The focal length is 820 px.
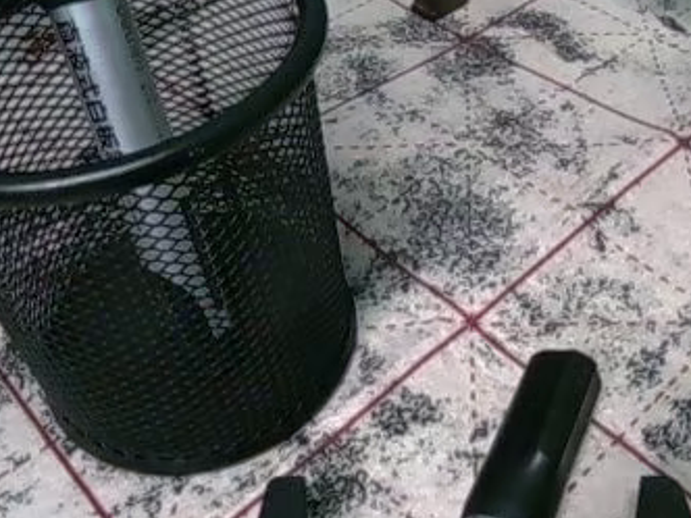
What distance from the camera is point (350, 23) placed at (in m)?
0.328

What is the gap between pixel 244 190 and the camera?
15.2 cm

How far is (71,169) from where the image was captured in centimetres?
13.1

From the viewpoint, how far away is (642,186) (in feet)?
0.817

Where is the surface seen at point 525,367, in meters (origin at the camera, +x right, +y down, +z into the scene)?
(0.047, 0.028, 0.211)

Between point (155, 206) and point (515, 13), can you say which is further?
point (515, 13)

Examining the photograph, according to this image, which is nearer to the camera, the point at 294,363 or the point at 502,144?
the point at 294,363

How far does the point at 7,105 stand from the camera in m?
0.201

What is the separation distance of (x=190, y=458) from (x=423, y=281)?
80 mm

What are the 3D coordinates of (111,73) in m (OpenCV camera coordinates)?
(-0.049, -0.040, 0.179)

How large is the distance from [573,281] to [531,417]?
0.059m

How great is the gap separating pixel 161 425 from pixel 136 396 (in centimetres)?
1.2

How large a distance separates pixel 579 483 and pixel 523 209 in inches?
3.57

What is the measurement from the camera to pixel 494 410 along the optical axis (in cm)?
20.4

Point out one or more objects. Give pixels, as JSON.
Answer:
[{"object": "black mesh pen holder", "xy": [117, 213]}]

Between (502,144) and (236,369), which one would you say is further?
(502,144)

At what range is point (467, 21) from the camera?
12.71 inches

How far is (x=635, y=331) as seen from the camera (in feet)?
0.702
